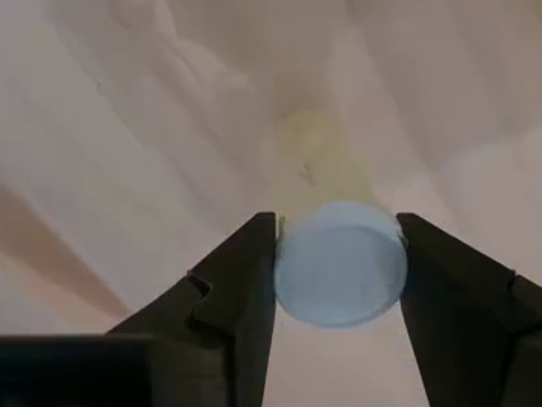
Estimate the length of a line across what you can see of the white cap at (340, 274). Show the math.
True size ≈ 2.5 cm
Edge pixels: (340, 202), (340, 327)
Size in pixels = 327 − 202 = 125 px
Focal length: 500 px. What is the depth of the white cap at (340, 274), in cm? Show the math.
Distance = focal length × true size / size in pixels = 500 × 2.5 / 125 = 10.0 cm
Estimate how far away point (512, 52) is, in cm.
15.8
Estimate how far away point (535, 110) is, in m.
0.171
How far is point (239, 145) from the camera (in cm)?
16.3
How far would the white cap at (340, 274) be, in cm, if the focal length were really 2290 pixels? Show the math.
Distance = focal length × true size / size in pixels = 2290 × 2.5 / 125 = 45.8 cm
